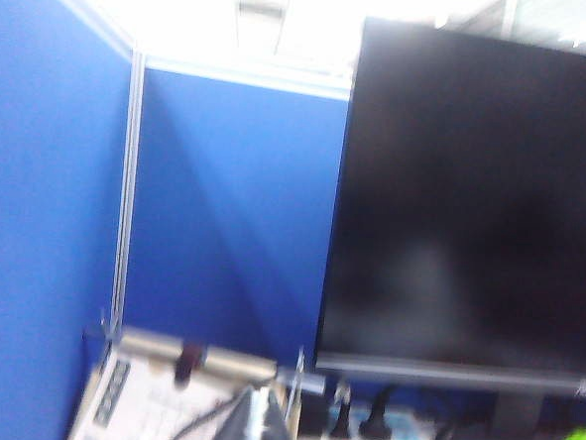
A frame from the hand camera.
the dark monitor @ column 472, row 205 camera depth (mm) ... 464
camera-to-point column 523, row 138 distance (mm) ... 459
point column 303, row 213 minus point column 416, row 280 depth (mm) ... 125
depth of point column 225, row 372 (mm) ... 430
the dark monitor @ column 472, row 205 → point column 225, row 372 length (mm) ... 298
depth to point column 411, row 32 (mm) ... 436
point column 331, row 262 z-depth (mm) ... 461
